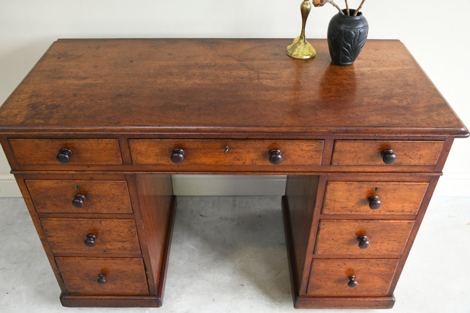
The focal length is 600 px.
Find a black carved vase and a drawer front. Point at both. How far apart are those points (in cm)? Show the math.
Black carved vase: pixel (346, 37), depth ~ 178.8 cm
Drawer front: pixel (225, 152), depth ~ 166.8 cm
Offset in the image plane ~ 49.8 cm
Depth offset = 178.8 - 166.8 = 12.0 cm
Total distance = sqrt(offset in the image plane**2 + depth offset**2) = sqrt(49.8**2 + 12.0**2) = 51.2 cm
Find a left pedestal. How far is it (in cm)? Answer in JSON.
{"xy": [103, 235], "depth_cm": 186.3}
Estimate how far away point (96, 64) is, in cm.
187.9
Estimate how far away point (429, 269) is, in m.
2.204
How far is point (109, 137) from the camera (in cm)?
163.7
